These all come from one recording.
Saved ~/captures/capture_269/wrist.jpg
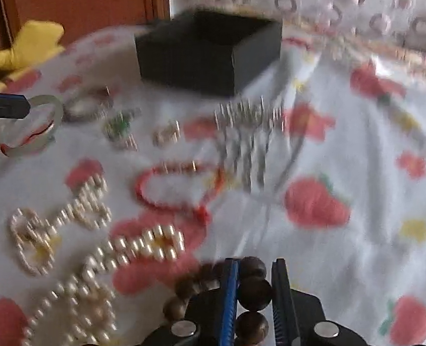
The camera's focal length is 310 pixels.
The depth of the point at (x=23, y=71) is 64.6cm.
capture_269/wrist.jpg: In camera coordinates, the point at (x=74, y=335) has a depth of 14.6cm.
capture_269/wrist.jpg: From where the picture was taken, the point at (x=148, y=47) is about 31.5cm away.
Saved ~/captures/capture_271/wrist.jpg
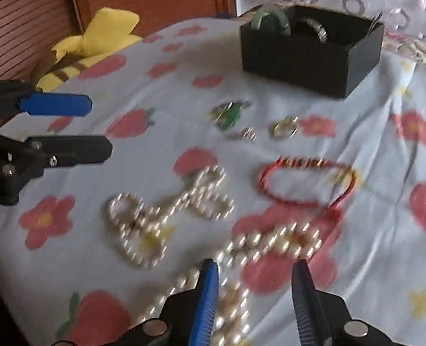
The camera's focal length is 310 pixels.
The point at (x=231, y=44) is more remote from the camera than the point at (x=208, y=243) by 22.8cm.
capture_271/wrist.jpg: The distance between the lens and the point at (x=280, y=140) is 24.7cm.
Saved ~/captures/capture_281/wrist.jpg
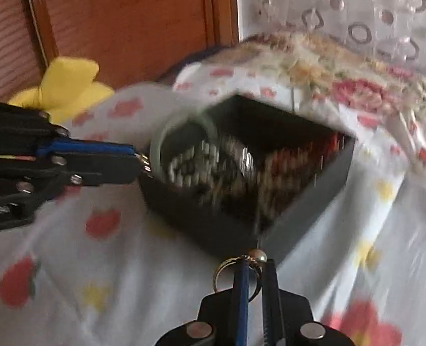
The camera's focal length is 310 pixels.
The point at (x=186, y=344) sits 7.1cm from the camera.
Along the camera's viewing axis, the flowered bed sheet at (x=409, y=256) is 19.6cm out.
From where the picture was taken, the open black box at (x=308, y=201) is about 19.4cm away.
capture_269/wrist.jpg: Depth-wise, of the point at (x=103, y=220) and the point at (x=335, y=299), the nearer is the point at (x=335, y=299).
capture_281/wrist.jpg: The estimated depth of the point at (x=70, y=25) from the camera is 75.8cm.
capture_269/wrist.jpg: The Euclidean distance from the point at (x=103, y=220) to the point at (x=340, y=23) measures 209.0cm.
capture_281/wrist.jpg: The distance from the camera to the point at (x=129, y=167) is 17.2cm.
